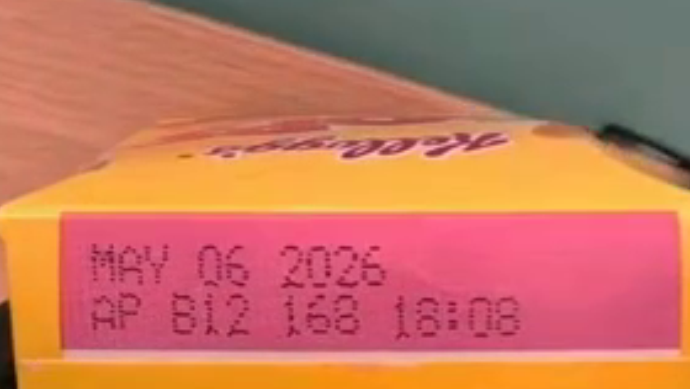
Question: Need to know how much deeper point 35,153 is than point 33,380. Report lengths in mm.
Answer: 124 millimeters

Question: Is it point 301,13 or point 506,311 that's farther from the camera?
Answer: point 301,13

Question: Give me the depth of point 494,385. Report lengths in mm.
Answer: 73 millimeters

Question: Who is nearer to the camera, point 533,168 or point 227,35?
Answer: point 533,168

